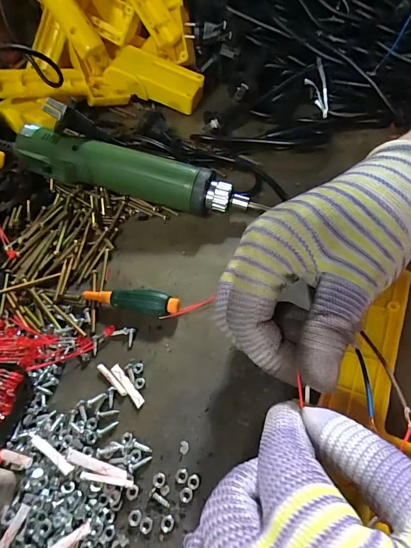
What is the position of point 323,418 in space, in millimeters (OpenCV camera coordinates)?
(49, 60, 147)

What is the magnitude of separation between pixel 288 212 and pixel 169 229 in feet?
0.559

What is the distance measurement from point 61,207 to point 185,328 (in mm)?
172

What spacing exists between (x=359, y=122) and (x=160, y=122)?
0.209 metres

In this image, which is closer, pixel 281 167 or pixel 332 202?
pixel 332 202

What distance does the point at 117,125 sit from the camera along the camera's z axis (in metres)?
0.415

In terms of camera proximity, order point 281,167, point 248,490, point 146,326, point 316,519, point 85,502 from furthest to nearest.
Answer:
point 281,167, point 146,326, point 85,502, point 248,490, point 316,519

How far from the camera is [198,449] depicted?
21.3 centimetres

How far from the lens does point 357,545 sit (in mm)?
94

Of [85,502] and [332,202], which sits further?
[85,502]

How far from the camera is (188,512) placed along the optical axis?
0.196m

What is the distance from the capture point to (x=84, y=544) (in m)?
0.186

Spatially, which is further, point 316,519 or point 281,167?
point 281,167

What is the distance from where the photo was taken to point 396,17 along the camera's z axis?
1.267 feet

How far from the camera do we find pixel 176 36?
408 millimetres

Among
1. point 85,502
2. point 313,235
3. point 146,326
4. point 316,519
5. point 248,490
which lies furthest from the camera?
point 146,326

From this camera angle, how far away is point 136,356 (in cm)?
25.3

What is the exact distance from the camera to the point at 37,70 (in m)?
0.381

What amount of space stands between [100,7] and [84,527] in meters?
0.500

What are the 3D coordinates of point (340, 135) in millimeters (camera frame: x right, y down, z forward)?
(140, -143, 367)

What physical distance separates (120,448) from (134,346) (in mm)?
68

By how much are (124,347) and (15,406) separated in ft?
0.251

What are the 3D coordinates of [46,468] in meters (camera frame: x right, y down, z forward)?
(-0.092, 0.113, 0.206)
